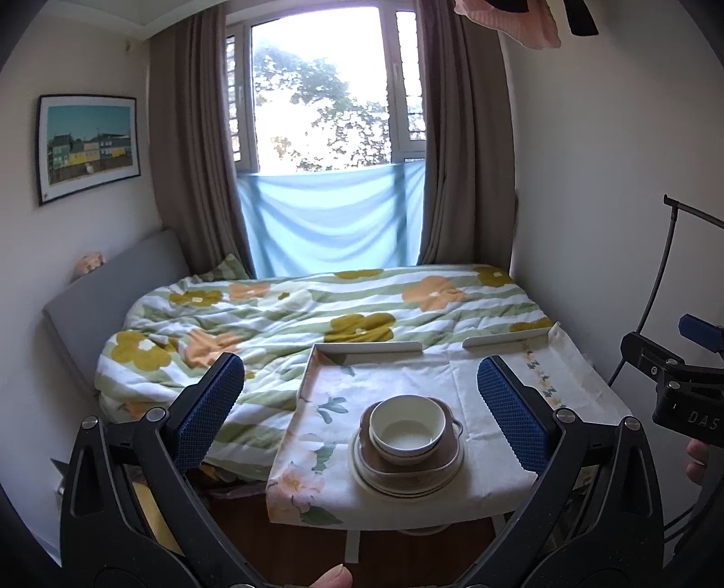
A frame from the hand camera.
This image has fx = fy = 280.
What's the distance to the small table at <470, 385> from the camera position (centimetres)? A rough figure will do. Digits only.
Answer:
54
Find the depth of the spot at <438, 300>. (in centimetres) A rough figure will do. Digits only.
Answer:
122
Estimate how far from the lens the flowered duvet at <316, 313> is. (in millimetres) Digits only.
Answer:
1218
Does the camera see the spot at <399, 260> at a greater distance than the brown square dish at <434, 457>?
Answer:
Yes.
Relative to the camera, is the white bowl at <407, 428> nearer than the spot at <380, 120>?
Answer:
Yes.
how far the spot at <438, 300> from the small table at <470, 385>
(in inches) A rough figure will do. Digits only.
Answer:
28
